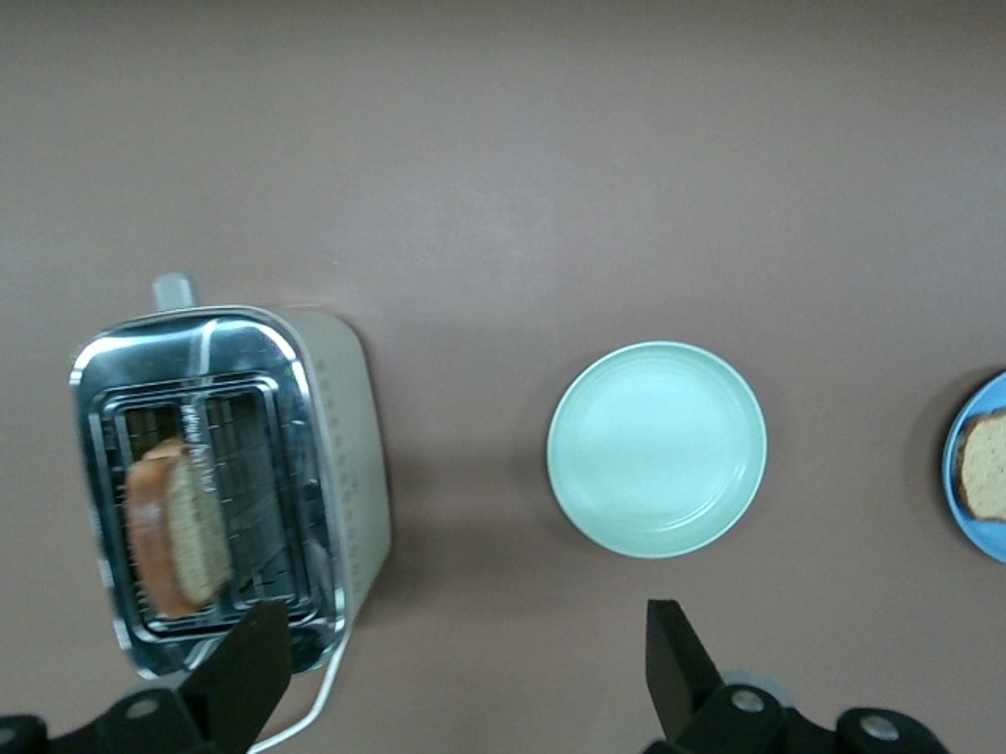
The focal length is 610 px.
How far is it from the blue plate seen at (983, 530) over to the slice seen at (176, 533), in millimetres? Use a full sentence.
The blue plate seen at (983, 530) and the slice seen at (176, 533) are 675 mm apart.
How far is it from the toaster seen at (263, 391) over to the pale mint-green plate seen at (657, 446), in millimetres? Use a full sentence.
The toaster seen at (263, 391) and the pale mint-green plate seen at (657, 446) are 349 mm apart.
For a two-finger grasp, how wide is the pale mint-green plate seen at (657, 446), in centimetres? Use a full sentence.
The physical width of the pale mint-green plate seen at (657, 446) comes out to 19.8 cm.
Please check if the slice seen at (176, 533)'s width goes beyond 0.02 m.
Yes.
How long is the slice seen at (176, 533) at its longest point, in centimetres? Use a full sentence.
Taking its longest dimension, the slice seen at (176, 533) measures about 9.9 cm.
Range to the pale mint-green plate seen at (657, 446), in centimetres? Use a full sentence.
The estimated depth of the pale mint-green plate seen at (657, 446) from the camera is 56.4 cm.
